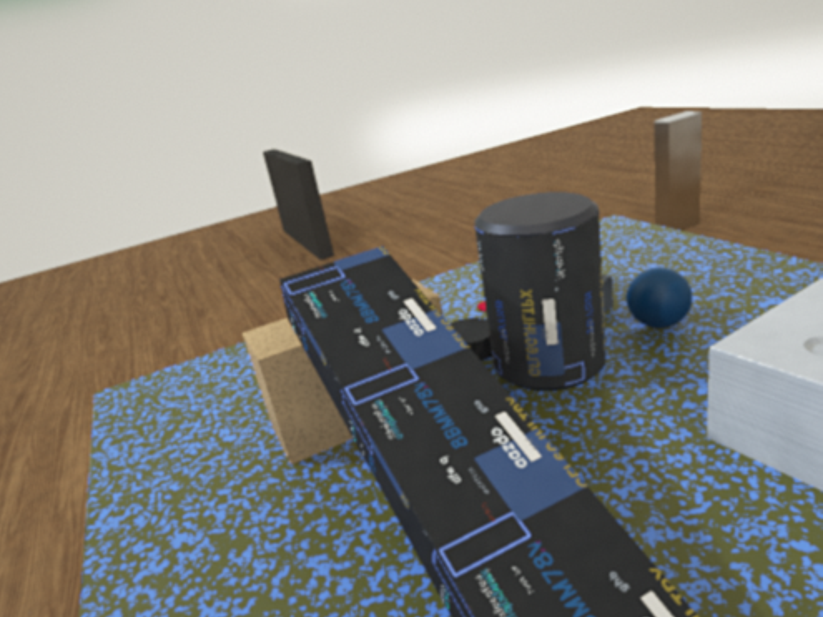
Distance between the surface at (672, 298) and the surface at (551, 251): 12 cm
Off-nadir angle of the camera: 66 deg
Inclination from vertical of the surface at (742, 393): 0 deg
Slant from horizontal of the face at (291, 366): 90 deg
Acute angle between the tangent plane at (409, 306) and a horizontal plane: 19 deg
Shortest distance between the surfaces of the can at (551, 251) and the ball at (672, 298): 3 cm
